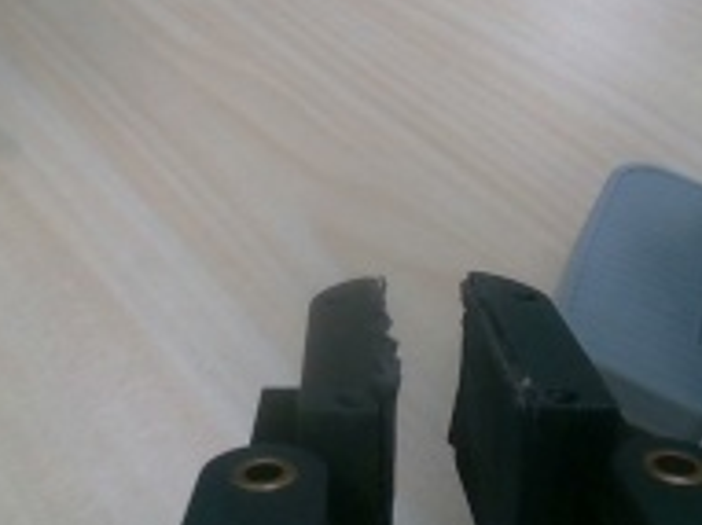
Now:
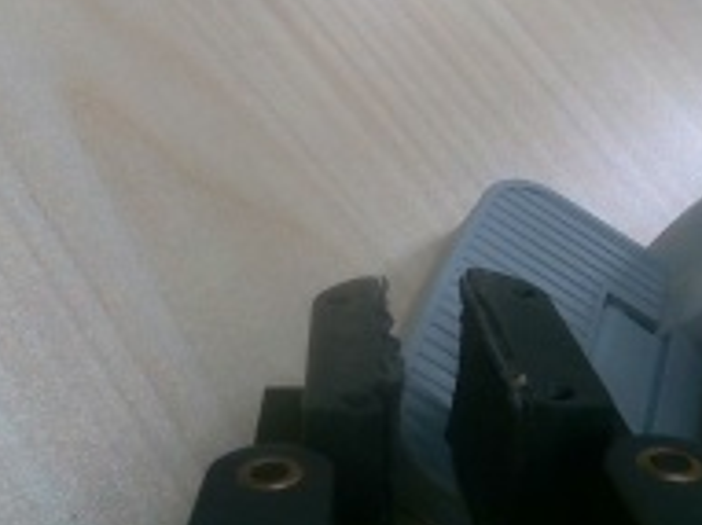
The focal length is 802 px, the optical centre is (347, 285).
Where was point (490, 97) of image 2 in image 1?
[611, 162]
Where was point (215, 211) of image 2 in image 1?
[410, 278]
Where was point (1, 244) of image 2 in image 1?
[286, 317]
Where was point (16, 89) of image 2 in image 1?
[280, 230]
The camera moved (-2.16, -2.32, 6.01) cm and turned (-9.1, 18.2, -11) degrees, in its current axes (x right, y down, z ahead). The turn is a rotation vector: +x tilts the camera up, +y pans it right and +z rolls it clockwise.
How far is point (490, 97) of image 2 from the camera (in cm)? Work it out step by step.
In image 1: (611, 162)
Lens distortion: small
Corrected for the turn = (611, 162) rotated by (9.1, -18.2, 11) degrees = (382, 66)
Parallax in x = 382 - 490 = -108 px
Pixels from centre = 382 - 347 = 35 px
Depth = (focal length · move right - pixels from centre · move ahead) / parallax = (802 · (-2.16) - 35 · 6.01) / (-108) = (-1732.32 - 210.35) / (-108) = -1942.67 / (-108) = 18.0 cm
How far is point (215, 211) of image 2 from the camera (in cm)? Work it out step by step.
In image 1: (410, 278)
Lens distortion: small
Corrected for the turn = (410, 278) rotated by (9.1, -18.2, 11) degrees = (164, 135)
Parallax in y = 135 - 211 = -76 px
Pixels from centre = 135 - 285 = -150 px
Depth = (focal length · move down - pixels from centre · move ahead) / parallax = (802 · (-2.32) - (-150) · 6.01) / (-76) = (-1860.64 - (-901.5)) / (-76) = -959.14 / (-76) = 12.6 cm
